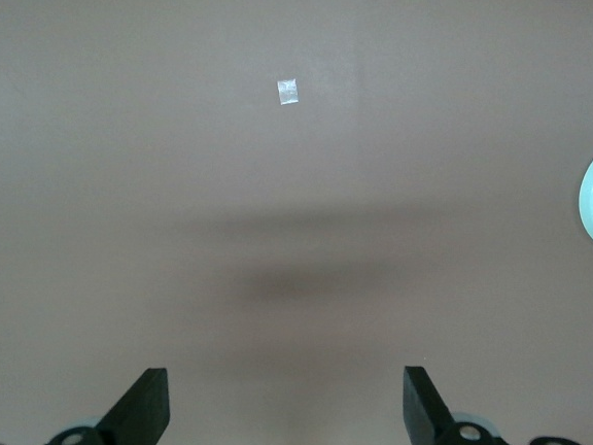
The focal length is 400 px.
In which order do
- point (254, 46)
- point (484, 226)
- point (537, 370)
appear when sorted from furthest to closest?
point (537, 370), point (484, 226), point (254, 46)

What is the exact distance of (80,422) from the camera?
0.656 meters

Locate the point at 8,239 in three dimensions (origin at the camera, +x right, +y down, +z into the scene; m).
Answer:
(-0.416, 0.025, 0.588)

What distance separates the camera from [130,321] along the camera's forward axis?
0.610m

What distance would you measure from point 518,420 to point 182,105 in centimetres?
69.8

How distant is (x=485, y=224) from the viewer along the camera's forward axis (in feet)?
1.818

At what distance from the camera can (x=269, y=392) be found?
627 mm

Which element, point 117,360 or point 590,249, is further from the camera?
point 117,360

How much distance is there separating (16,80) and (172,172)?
23.2 cm

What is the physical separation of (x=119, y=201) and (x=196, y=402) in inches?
13.17

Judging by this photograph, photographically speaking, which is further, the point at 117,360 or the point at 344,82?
the point at 117,360

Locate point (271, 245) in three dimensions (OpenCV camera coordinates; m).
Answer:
(-0.036, 0.033, 0.574)

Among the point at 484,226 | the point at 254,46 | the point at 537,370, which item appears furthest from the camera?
the point at 537,370

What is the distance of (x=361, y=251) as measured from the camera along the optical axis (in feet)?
1.871

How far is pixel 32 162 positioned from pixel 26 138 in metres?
0.032

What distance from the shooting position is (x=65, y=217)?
1.895 ft

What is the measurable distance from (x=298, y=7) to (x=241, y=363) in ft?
1.670

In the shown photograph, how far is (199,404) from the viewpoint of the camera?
63.7cm

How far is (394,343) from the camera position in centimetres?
59.9

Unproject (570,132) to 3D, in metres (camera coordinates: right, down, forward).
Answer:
(0.370, -0.122, 0.521)

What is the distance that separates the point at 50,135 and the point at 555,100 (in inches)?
26.79

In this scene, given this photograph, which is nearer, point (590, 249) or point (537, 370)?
point (590, 249)

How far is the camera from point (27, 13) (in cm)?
52.0
